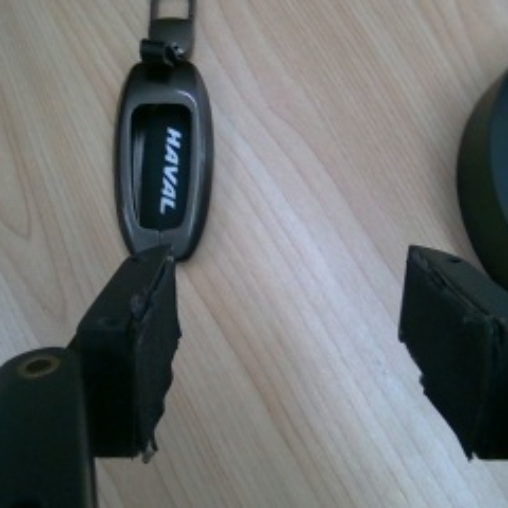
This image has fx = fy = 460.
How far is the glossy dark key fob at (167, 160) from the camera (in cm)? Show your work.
Actual size ~ 4.0 cm
Edge pixels: (115, 160), (212, 160)
Apparent size = 212 - 115 = 97 px
Depth = focal length * actual size / apparent size = 460 * 4.0 / 97 = 19.0 cm
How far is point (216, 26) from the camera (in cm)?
22.0
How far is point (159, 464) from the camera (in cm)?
18.0
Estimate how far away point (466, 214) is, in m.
0.20
